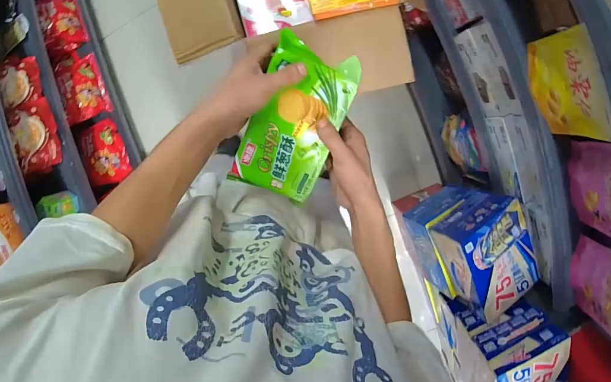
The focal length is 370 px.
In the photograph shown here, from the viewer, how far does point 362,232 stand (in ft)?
1.467

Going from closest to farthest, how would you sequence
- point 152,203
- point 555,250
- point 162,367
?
point 162,367 → point 152,203 → point 555,250

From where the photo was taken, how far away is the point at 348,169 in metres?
0.419

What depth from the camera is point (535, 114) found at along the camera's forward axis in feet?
2.121

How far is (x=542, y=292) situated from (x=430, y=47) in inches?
35.70

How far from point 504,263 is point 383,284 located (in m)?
0.586

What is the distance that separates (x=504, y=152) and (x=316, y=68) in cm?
70.8

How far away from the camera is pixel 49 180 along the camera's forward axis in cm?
94.3

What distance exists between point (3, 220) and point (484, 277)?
119.3cm

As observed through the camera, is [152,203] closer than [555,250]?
Yes

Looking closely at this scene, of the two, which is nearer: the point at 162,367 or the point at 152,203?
the point at 162,367

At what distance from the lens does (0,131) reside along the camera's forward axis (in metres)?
0.710

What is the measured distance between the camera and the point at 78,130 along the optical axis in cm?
125.9

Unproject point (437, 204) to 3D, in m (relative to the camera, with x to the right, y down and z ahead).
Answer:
(0.403, 0.043, 1.066)

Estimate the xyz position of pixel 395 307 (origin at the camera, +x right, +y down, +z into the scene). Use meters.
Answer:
(0.117, 0.145, 0.436)

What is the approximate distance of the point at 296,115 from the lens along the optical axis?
42.2cm

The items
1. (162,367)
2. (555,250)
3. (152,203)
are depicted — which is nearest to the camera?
(162,367)

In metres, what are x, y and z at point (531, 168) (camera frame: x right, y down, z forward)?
(0.579, -0.053, 0.801)

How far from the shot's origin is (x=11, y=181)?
2.370 ft

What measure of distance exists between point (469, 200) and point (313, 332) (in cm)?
81.2

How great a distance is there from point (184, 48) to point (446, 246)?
769 millimetres

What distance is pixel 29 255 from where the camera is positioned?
26.2 cm
